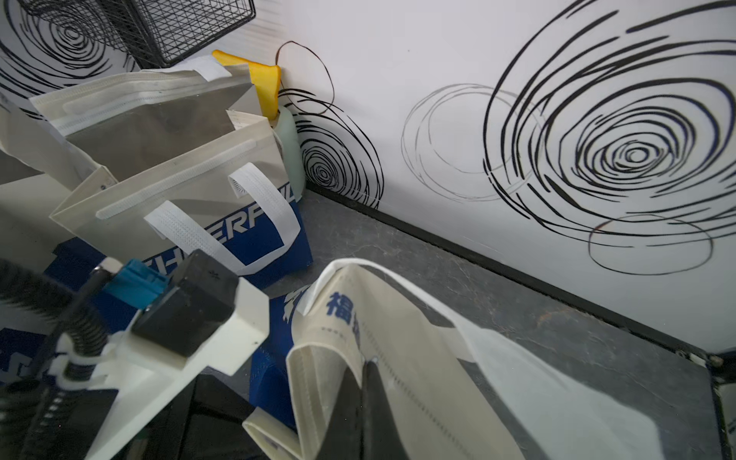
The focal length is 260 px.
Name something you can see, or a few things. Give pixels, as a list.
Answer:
- bag (418, 318)

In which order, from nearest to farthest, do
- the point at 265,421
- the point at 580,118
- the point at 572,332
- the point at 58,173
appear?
the point at 265,421
the point at 58,173
the point at 580,118
the point at 572,332

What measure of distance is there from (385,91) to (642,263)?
452 mm

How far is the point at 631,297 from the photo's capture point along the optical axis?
0.42 metres

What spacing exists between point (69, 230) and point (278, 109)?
35.1 cm

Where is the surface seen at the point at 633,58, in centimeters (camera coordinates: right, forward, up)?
(26.4, 24.7, 15.3)

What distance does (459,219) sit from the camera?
19.54 inches

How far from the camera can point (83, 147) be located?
0.26 meters

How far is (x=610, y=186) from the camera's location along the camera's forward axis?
33.5 centimetres

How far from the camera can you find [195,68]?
0.27m

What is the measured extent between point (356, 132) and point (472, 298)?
349 mm

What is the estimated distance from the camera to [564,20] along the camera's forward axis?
252 mm

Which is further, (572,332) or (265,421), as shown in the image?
(572,332)

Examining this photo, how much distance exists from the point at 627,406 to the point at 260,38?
775mm

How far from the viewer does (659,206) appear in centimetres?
32.2

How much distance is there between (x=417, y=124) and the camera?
0.41 meters

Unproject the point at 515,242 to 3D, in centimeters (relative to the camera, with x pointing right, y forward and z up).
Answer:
(28.1, 46.7, -2.3)

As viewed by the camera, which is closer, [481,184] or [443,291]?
[481,184]
